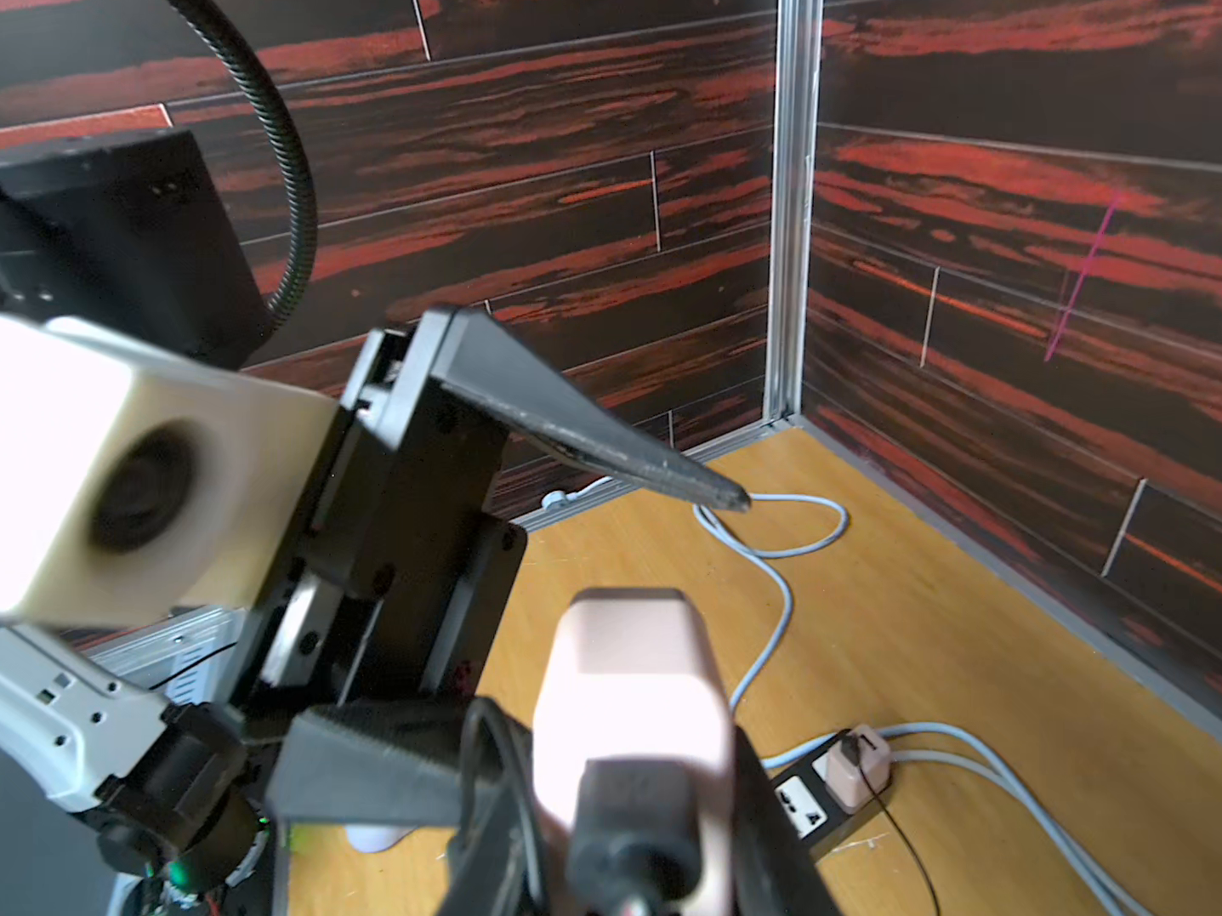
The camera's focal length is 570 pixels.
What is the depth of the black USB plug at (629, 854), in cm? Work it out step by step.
Real span ≈ 1.4 cm
Opposite edges: (568, 853), (703, 856)
Span in pixels = √((703 - 568)² + (856 - 853)²) = 135 px
Depth = focal length · real span / span in pixels = 570 · 1.4 / 135 = 5.9 cm
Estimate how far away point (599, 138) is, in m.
0.635
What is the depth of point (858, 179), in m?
0.653
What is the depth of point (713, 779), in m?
0.071
